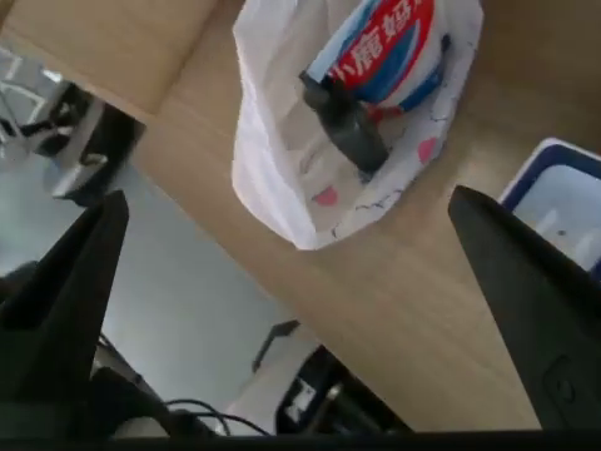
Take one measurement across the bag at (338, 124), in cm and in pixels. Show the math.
Physical size ≈ 20.9 cm
Edges: (238, 124), (448, 124)
Apparent size = 448 - 238 = 210 px
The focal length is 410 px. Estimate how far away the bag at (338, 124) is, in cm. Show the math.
Distance from the camera = focal length * physical size / apparent size = 410 * 20.9 / 210 = 40.8 cm
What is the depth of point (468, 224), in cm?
11.1
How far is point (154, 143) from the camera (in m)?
0.690
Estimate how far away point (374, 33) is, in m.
0.371
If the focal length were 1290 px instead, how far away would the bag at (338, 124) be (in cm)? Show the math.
Distance from the camera = focal length * physical size / apparent size = 1290 * 20.9 / 210 = 128.4 cm
